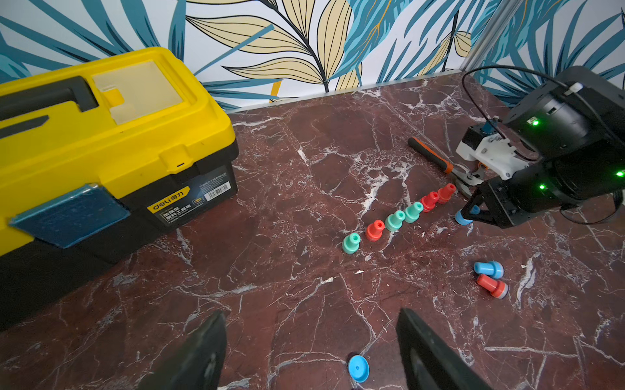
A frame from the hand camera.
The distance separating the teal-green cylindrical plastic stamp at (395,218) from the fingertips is thirty-one centimetres.
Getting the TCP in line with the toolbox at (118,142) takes nineteen centimetres left and three centimetres up.
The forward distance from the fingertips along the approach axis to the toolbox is fifteen centimetres.
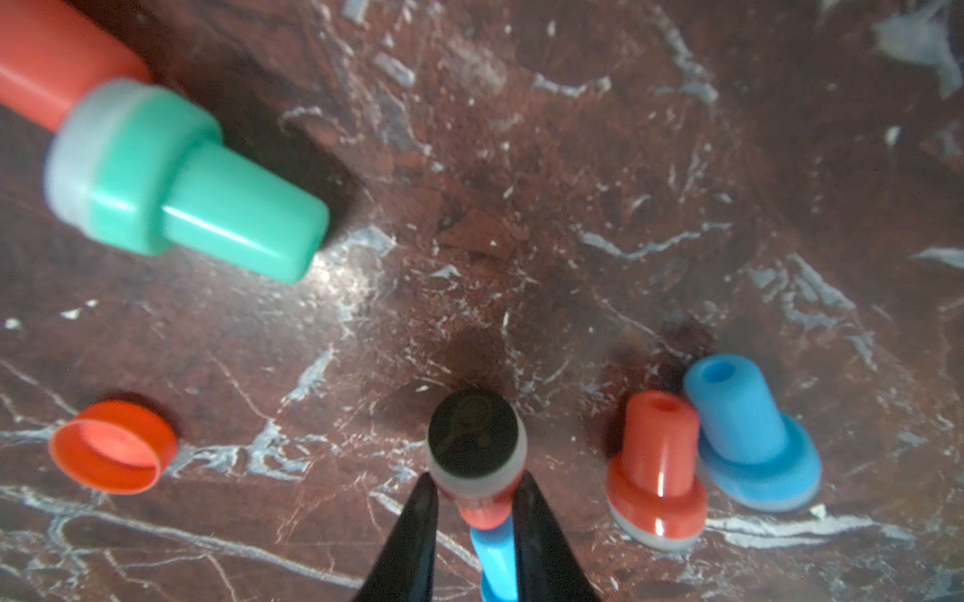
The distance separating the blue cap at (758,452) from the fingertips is seven centimetres.
